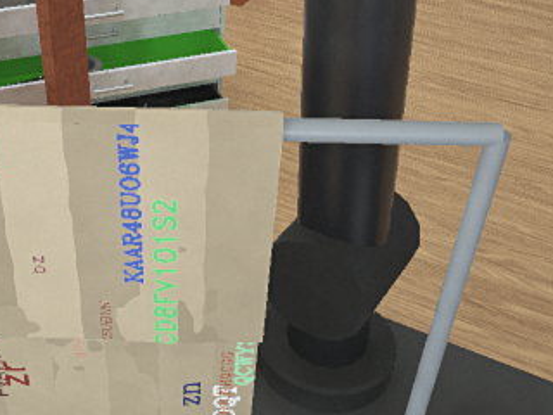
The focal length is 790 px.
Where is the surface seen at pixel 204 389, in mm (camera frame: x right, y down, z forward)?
(-52, 131, 570)

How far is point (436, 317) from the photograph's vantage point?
20.08 inches

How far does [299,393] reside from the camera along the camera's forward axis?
2.487 feet

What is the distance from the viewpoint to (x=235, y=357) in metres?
0.55

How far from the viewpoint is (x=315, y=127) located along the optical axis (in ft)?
1.35

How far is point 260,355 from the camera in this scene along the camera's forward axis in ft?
2.58

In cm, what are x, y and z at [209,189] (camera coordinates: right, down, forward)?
(-3.6, -1.0, 42.8)

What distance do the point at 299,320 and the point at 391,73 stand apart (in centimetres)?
24.8

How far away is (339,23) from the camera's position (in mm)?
561

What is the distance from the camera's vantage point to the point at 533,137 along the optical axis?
91.10 inches

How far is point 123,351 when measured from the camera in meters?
0.54

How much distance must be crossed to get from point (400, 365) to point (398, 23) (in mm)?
392

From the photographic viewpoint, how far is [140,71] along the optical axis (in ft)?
6.49

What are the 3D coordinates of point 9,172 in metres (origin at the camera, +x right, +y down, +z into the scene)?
(-0.143, -0.019, 0.412)
